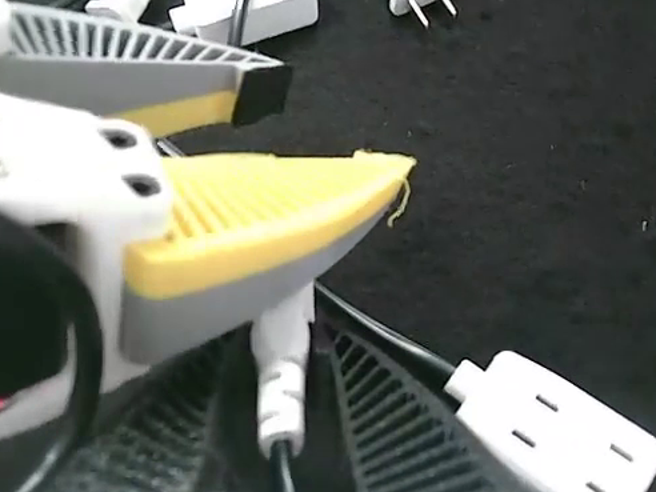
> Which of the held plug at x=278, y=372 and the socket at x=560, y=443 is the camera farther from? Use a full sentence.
Measured from the camera, the farther of the held plug at x=278, y=372 and the socket at x=560, y=443 is the socket.
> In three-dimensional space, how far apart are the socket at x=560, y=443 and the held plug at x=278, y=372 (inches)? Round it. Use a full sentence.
distance from the socket at x=560, y=443 to the held plug at x=278, y=372 is roughly 4 inches
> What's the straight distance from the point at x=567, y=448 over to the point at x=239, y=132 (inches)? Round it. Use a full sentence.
In the real scene, the point at x=567, y=448 and the point at x=239, y=132 are separated by 6 inches, point to point.
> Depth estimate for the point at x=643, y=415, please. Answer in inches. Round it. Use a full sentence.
Relative to the camera, the point at x=643, y=415 sits at a depth of 7 inches.
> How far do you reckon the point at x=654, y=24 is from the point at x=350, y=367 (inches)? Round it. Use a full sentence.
In the real scene, the point at x=654, y=24 and the point at x=350, y=367 are separated by 8 inches, point to point.
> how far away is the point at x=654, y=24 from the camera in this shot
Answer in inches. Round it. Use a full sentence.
From the lens, the point at x=654, y=24 is about 10 inches away.
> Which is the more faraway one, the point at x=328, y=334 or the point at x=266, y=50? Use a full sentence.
In terms of distance to the camera, between the point at x=328, y=334 and the point at x=266, y=50 the larger belongs to the point at x=266, y=50.
